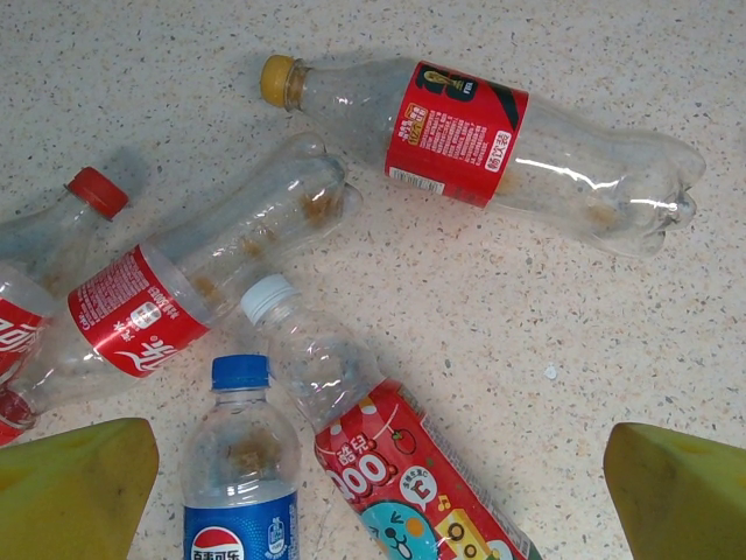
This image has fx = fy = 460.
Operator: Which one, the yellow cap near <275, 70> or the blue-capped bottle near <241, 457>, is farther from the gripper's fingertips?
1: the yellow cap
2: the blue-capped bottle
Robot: 1
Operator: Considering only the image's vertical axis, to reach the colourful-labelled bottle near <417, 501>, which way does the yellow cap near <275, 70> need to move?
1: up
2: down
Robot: 2
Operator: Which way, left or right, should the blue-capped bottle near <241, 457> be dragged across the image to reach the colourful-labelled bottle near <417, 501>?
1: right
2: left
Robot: 1
